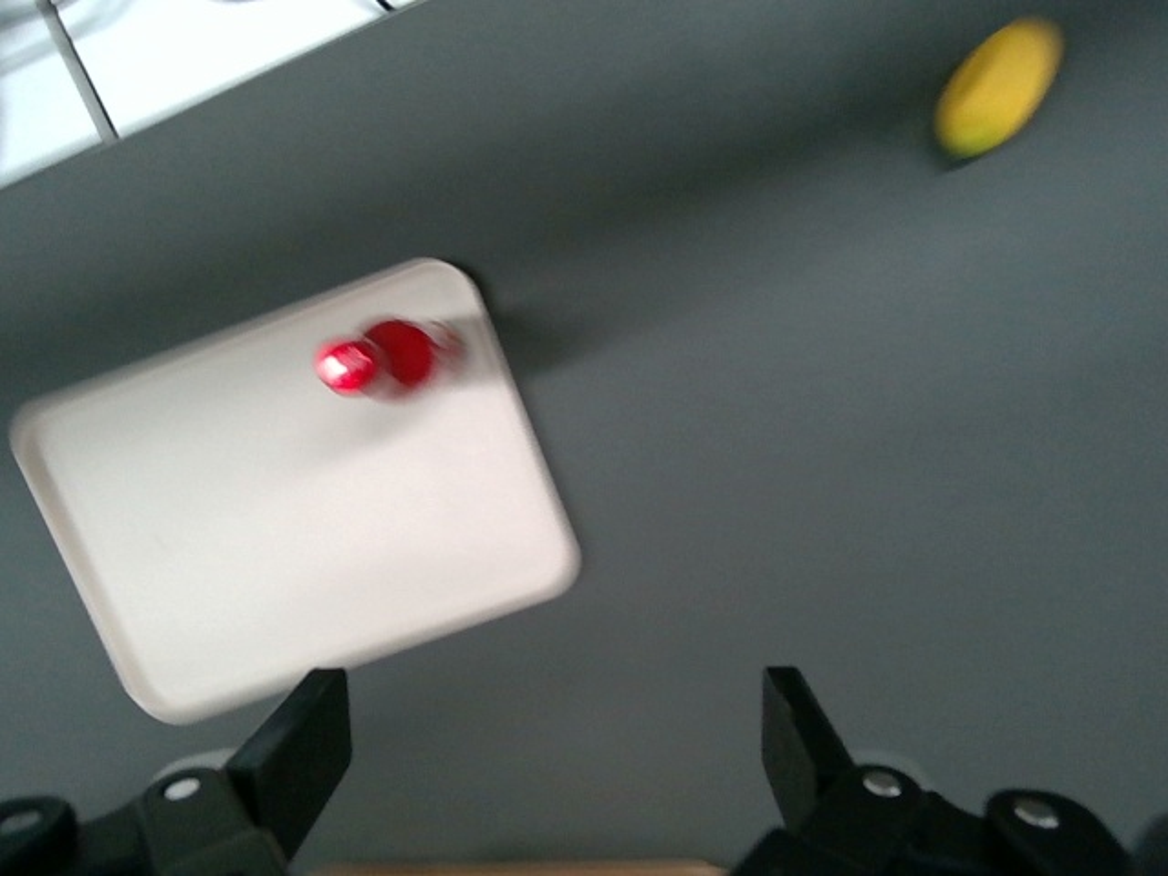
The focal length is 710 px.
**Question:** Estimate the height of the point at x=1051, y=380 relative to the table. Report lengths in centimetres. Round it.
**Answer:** about 0cm

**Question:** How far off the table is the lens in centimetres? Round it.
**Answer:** about 53cm

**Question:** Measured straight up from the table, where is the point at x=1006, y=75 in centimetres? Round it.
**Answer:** about 6cm

